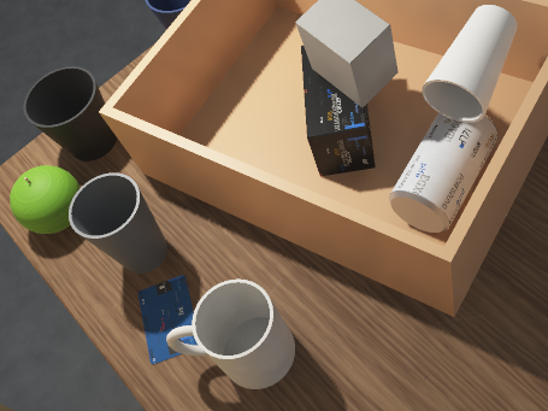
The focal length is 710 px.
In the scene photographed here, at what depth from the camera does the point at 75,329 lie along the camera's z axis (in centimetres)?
159.2

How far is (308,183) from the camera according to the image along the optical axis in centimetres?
77.9

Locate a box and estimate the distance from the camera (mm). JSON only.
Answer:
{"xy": [335, 125], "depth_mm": 717}

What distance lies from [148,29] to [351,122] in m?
1.460

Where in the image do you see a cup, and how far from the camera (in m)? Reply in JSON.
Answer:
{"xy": [64, 104], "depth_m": 0.873}

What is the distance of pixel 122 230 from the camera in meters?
0.685

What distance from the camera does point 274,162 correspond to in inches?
31.70

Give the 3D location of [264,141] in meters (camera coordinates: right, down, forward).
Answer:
(-0.011, -0.075, 0.823)

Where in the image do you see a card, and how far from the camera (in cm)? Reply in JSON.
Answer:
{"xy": [165, 315], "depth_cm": 74.2}

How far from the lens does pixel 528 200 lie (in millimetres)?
708

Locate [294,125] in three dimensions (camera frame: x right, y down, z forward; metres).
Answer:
(0.024, -0.093, 0.825)

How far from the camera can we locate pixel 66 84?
2.813ft

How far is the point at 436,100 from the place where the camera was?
69.6 cm

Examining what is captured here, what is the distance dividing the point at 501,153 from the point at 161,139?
326 millimetres

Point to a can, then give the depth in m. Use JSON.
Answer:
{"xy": [442, 172], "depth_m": 0.671}

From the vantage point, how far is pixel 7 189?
2.902 ft
